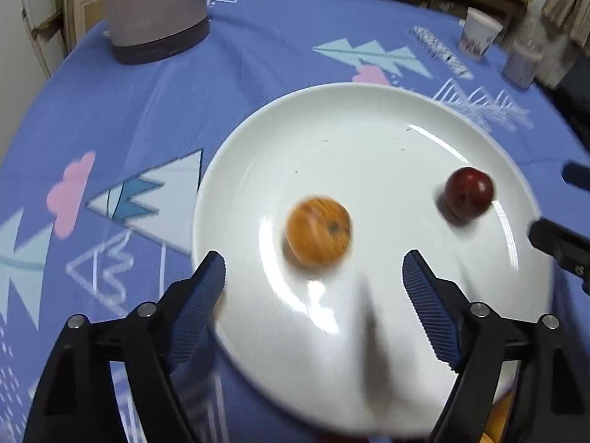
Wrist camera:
Prompt: Is the striped orange-yellow fruit at x=319, y=225 farther from or closer to the camera than the paper cup at x=480, y=32? State which.
Response: Closer.

Prompt: What depth direction, closer to the camera or farther from it, takes the paper cup at x=480, y=32 to the white oval plate at x=336, y=346?
Response: Closer.

Prompt: On the screen, which way vertically is the white oval plate at x=336, y=346 from the striped orange-yellow fruit at x=319, y=225? Up or down?
Response: Down.

Prompt: Does the white oval plate at x=336, y=346 need to move down or up in the image so that it reaches the paper cup at x=480, y=32?
Response: Up.

Prompt: In the camera view, which way is the paper cup at x=480, y=32 from the striped orange-yellow fruit at x=319, y=225: left or right?
Response: Right.

Prompt: Which horizontal direction does the paper cup at x=480, y=32 take toward the white oval plate at x=336, y=346 in this image, right or left?
Response: Left.

Prompt: Given a 8.7 cm finger opening, is the striped orange-yellow fruit at x=319, y=225 too wide?
Response: No.

